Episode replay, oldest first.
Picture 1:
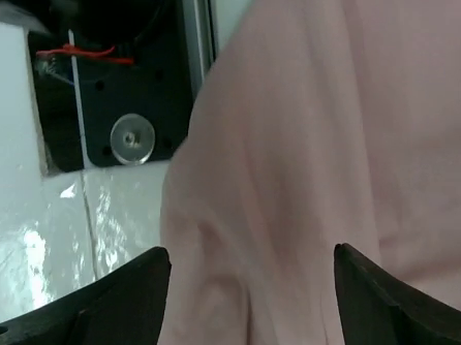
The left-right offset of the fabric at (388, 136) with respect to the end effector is 6.8 centimeters right.
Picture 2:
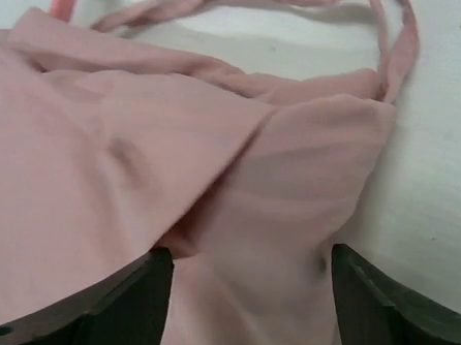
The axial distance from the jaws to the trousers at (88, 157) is 8.9 centimeters.
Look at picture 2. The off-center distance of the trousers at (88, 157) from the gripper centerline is 9.6 centimeters left.
